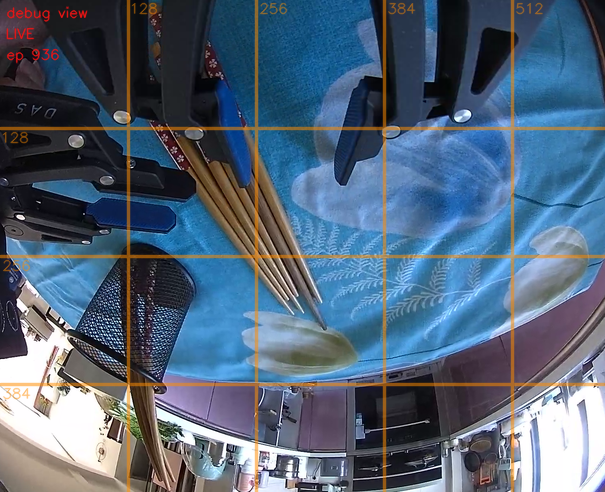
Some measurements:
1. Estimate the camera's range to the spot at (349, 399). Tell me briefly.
198.3 centimeters, roughly.
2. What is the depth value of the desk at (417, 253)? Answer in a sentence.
That's 16.0 centimeters.
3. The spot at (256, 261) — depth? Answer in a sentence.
It's about 17.5 centimeters away.
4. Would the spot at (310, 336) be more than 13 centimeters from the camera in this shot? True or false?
true
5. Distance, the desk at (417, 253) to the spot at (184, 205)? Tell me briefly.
About 16.0 centimeters, straight-line.
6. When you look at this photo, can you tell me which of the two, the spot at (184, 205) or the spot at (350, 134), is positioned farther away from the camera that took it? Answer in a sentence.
The spot at (184, 205) is the more distant one.
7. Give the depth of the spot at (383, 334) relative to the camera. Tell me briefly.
Around 21.9 centimeters.
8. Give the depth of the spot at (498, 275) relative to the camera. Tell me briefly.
Somewhere near 16.9 centimeters.
